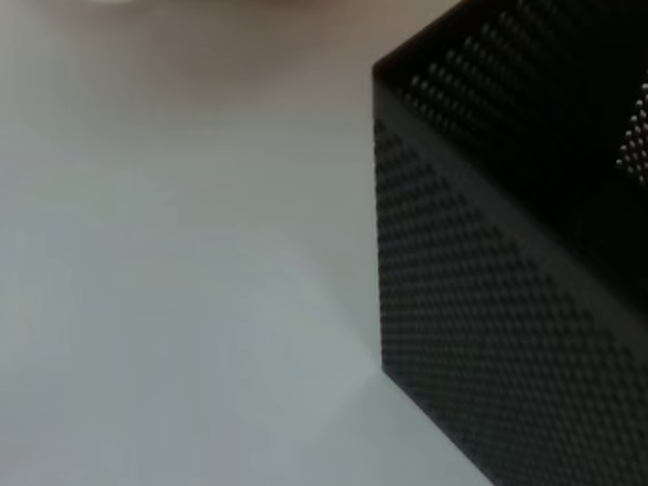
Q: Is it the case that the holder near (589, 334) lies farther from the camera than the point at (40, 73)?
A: No.
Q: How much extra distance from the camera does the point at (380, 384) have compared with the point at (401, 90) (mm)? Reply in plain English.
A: From the viewpoint, the point at (380, 384) is farther than the point at (401, 90) by approximately 84 millimeters.
